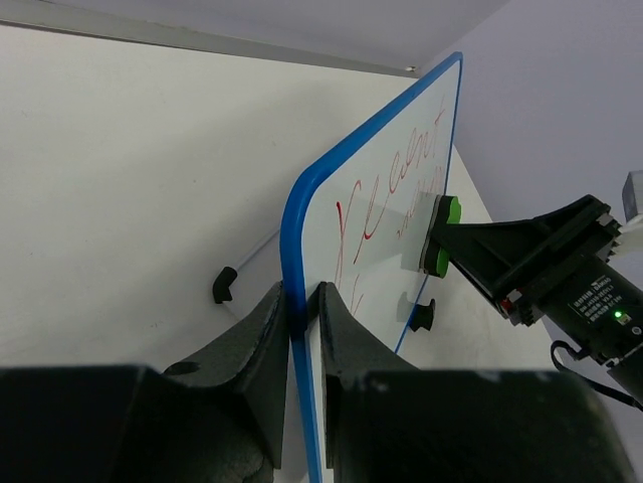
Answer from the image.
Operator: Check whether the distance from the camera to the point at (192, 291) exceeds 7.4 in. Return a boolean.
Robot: True
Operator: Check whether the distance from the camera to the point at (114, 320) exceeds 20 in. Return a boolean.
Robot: False
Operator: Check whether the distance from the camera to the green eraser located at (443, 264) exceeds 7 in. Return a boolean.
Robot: True
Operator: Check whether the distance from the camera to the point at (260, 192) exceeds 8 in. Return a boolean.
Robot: True
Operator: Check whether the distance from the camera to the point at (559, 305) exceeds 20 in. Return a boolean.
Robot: False
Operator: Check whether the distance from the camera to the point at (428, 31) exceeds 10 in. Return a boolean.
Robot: True
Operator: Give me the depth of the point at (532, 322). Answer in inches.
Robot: 12.4 in, roughly.
